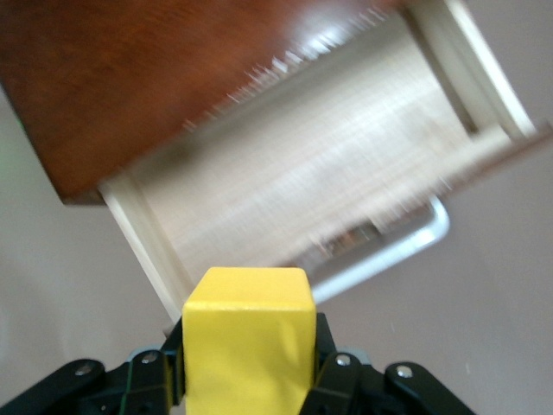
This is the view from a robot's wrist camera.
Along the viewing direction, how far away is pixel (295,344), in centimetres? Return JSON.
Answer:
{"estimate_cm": 13}
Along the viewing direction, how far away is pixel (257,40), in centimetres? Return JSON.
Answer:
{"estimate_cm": 23}
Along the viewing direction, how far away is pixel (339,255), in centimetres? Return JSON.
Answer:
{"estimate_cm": 27}
